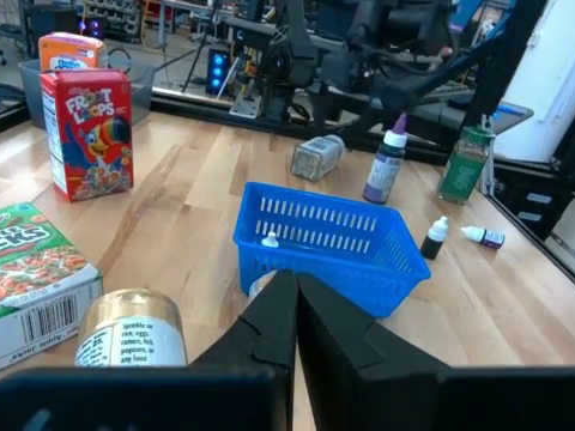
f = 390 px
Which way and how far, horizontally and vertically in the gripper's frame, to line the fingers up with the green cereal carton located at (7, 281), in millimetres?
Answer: 176 millimetres left / 69 millimetres down
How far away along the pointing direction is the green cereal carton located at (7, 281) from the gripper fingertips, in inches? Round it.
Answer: 5 inches
